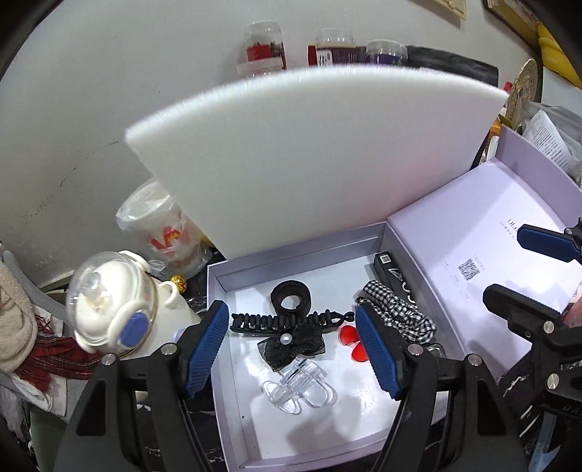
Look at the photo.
Comparing the spot at pixel (269,200) and the spot at pixel (271,81), the more distant object is the spot at pixel (269,200).
Looking through the camera, the spot at pixel (441,283) is about 0.18 metres away.
In the real scene, the spot at pixel (269,200) and the spot at pixel (395,178) are separated by 0.12 metres, point to point.
The camera is separated from the spot at pixel (242,339) by 0.23 metres.
